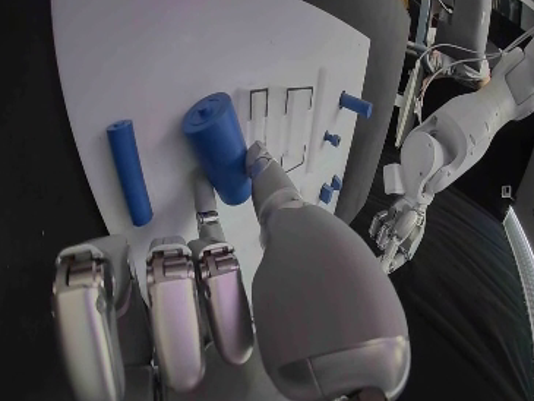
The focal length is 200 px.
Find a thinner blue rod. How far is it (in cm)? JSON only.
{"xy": [129, 173], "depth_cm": 9.4}
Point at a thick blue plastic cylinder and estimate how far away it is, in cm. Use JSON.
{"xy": [218, 150], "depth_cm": 11.5}
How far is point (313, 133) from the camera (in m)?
0.23
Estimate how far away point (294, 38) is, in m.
0.15
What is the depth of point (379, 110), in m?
0.43
